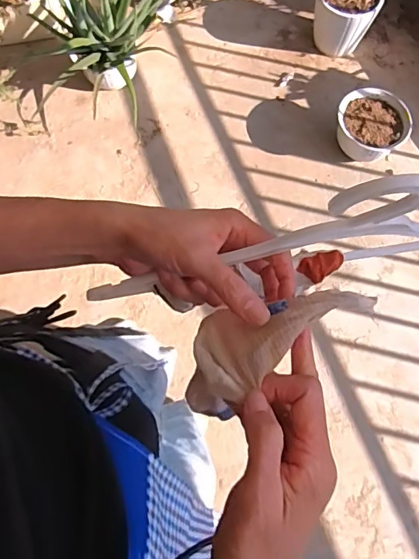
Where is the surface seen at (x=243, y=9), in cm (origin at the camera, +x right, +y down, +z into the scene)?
(14.5, -115.7, 174.1)

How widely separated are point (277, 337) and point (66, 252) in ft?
0.553

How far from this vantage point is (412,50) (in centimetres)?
160.5

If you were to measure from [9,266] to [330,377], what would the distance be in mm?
1177

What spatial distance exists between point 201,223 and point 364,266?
47.62 inches

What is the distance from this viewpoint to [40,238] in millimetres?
361

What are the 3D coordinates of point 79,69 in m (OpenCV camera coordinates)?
(-0.460, -0.744, 1.513)

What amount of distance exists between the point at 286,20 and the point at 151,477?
178.3cm

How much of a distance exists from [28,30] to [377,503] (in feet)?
6.191

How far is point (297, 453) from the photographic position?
307mm

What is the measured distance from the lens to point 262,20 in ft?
5.632

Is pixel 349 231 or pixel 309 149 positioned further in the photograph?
pixel 309 149

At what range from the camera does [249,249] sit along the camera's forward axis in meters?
0.351

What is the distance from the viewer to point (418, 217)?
1475 mm

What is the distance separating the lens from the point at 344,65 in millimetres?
1638

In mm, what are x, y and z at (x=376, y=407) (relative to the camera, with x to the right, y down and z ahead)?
(463, 315, 1388)

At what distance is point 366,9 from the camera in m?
1.404

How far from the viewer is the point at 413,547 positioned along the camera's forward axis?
1.331 m

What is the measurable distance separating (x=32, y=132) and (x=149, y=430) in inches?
57.58
